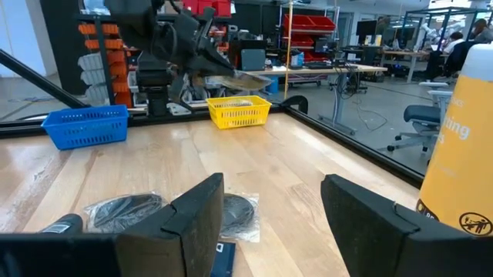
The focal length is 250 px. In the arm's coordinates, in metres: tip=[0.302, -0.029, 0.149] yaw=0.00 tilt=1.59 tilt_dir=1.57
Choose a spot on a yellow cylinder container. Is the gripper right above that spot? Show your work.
Yellow cylinder container: at (456, 193)
Spot straight below the gripper: below the image
Error right in the image ≈ 0.193 m
Error up in the image ≈ 0.116 m
Image right, in the arm's axes = (cos(yaw), sin(yaw)) = (cos(0.00), sin(0.00)) = (1.000, 0.000)
Image up, in the arm's axes = (-sin(yaw), cos(yaw)) = (0.000, 1.000)
Move = error right * image right + error up * image up = 0.193 * (1.000, 0.000) + 0.116 * (0.000, 1.000) = (0.193, 0.116) m
Goal = tip + move = (0.302, -0.029) + (0.193, 0.116) = (0.495, 0.087) m
Length of the move = sqrt(0.193^2 + 0.116^2) = 0.225 m
Lined up (within 0.02 m)? 0.225 >= 0.02, so no
